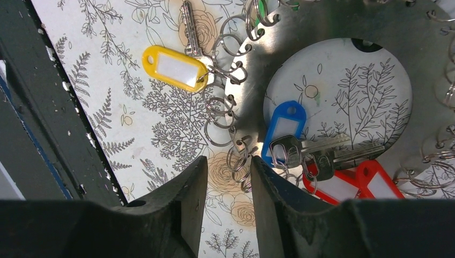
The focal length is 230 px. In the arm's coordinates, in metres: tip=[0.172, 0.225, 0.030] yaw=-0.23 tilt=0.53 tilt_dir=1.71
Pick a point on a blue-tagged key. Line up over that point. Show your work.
Blue-tagged key: pixel (288, 121)
Spot straight below the gripper: (236, 143)
Gap right in the image: about 0.036 m
Gap up in the image: about 0.021 m
Image right, in the arm's axes = (cos(yaw), sin(yaw)) = (cos(-0.23), sin(-0.23)) = (0.974, -0.228)
Image up, in the arm's axes = (-sin(yaw), cos(yaw)) = (0.228, 0.974)
Move = gap right * image right + gap up * image up = 0.036 * (0.974, -0.228) + 0.021 * (0.228, 0.974) = (0.040, 0.012) m
Goal = tip + move = (0.172, 0.225) + (0.040, 0.012) = (0.212, 0.237) m
Distance to move = sqrt(0.040^2 + 0.012^2) = 0.042 m
Lined up already (within 0.02 m)? 0.042 >= 0.02, so no
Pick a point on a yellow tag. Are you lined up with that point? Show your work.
Yellow tag: pixel (169, 66)
Spot straight below the gripper: (236, 143)
Gap right in the image: about -0.045 m
Gap up in the image: about 0.055 m
Image right, in the arm's axes = (cos(yaw), sin(yaw)) = (cos(-0.23), sin(-0.23)) = (0.974, -0.228)
Image up, in the arm's axes = (-sin(yaw), cos(yaw)) = (0.228, 0.974)
Move = gap right * image right + gap up * image up = -0.045 * (0.974, -0.228) + 0.055 * (0.228, 0.974) = (-0.031, 0.064) m
Goal = tip + move = (0.172, 0.225) + (-0.031, 0.064) = (0.141, 0.289) m
Distance to move = sqrt((-0.031)^2 + 0.064^2) = 0.071 m
Lined up (within 0.02 m)? 0.071 >= 0.02, so no
